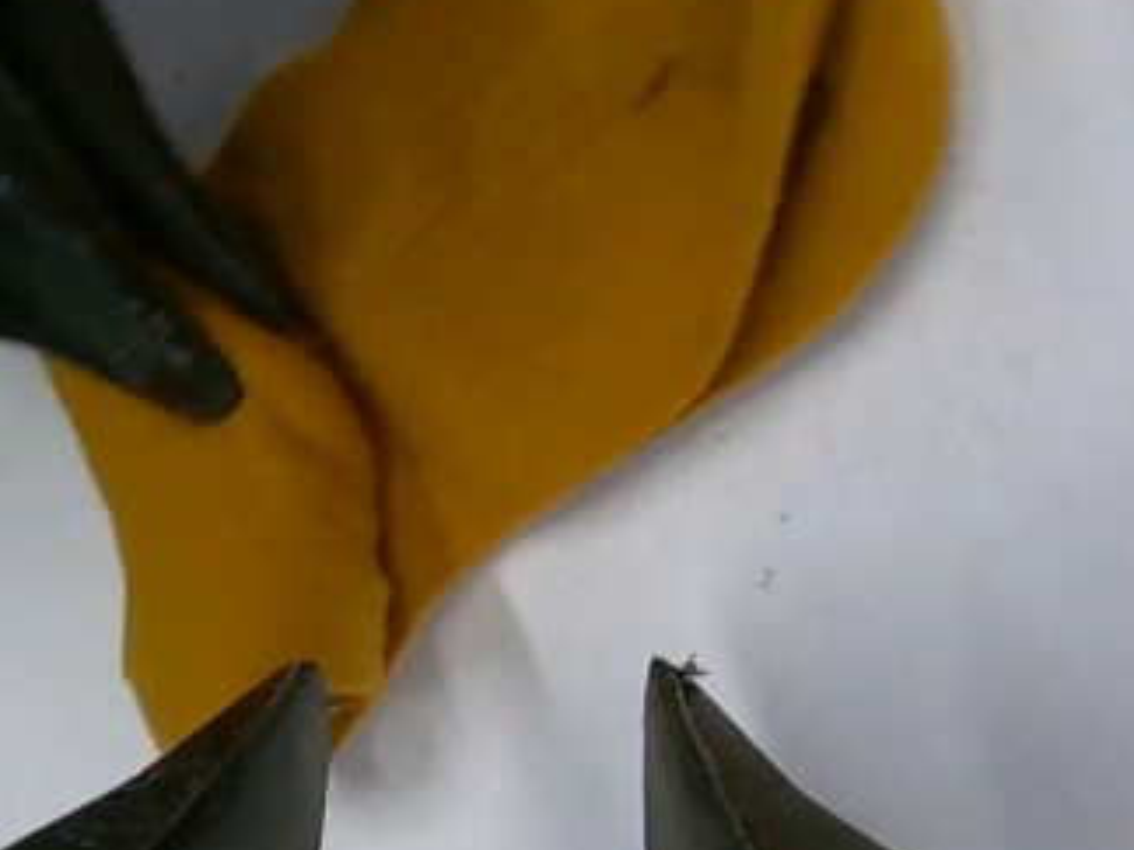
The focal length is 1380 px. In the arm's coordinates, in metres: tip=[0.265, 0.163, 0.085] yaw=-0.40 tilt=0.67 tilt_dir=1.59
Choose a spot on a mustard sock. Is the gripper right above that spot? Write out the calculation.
Mustard sock: at (614, 127)
Spot straight below the gripper: (649, 526)
Error right in the image ≈ -0.004 m
Error up in the image ≈ 0.061 m
Image right, in the arm's axes = (cos(yaw), sin(yaw)) = (cos(-0.40), sin(-0.40)) = (0.921, -0.389)
Image up, in the arm's axes = (-sin(yaw), cos(yaw)) = (0.389, 0.921)
Move = error right * image right + error up * image up = -0.004 * (0.921, -0.389) + 0.061 * (0.389, 0.921) = (0.020, 0.058) m
New position = tip + move = (0.265, 0.163) + (0.020, 0.058) = (0.285, 0.221) m
Length of the move = sqrt(0.020^2 + 0.058^2) = 0.061 m
Lined up (within 0.02 m)? 0.061 >= 0.02, so no
